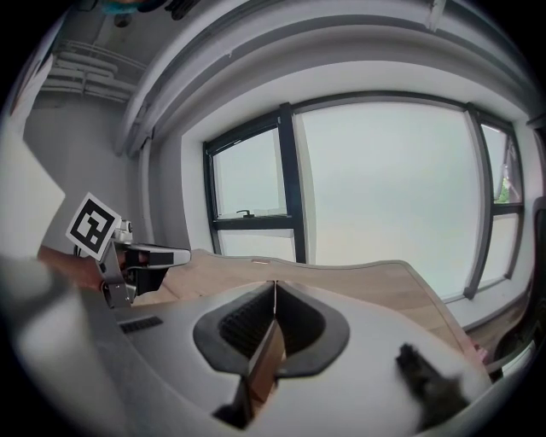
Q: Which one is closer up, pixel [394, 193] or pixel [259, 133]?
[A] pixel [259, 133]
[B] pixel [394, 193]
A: [B] pixel [394, 193]
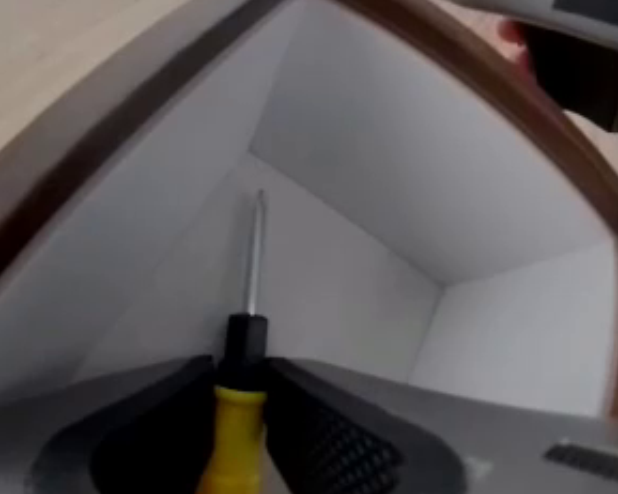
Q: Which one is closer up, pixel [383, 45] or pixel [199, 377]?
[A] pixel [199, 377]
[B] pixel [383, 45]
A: [B] pixel [383, 45]
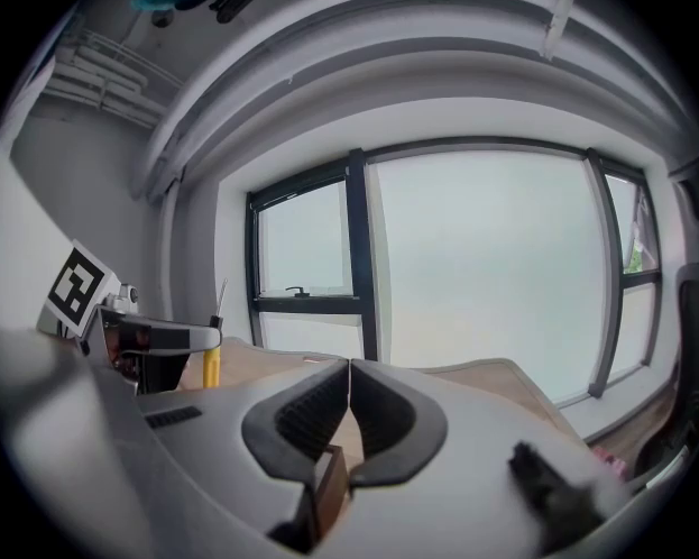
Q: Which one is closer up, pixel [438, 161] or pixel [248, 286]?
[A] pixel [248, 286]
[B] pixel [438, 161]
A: [B] pixel [438, 161]
